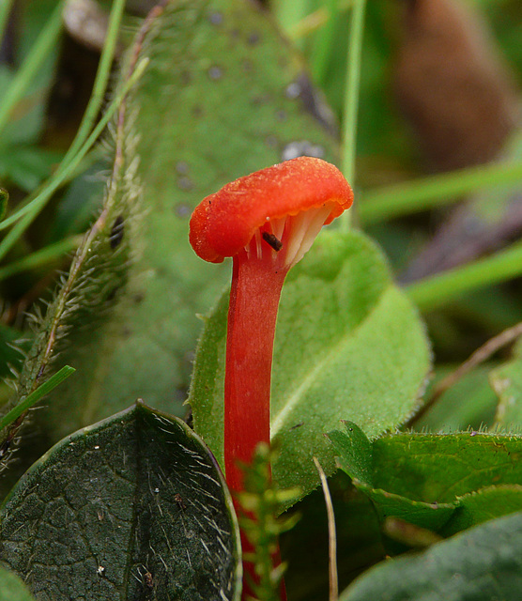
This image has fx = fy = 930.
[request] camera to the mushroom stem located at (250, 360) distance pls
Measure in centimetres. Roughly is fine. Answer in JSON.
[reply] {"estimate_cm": 6}
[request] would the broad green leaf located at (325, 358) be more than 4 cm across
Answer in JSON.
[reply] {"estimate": false}
